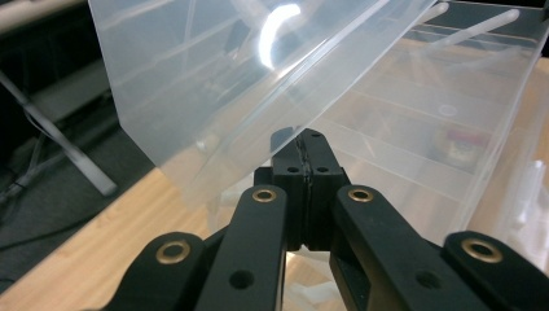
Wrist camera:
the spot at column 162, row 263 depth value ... 57mm
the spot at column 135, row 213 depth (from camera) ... 366mm
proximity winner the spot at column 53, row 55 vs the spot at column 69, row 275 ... The spot at column 69, row 275
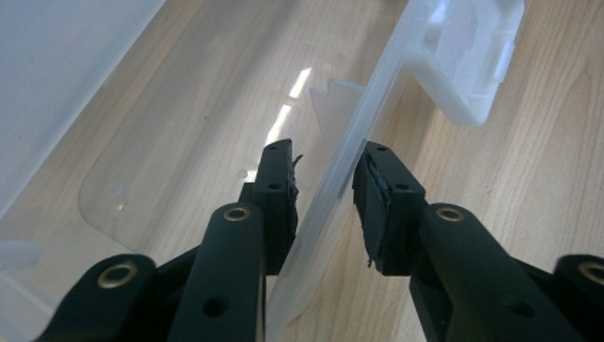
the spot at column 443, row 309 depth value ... 67mm
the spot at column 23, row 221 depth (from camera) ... 213mm
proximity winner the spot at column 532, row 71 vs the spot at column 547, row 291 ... The spot at column 547, row 291
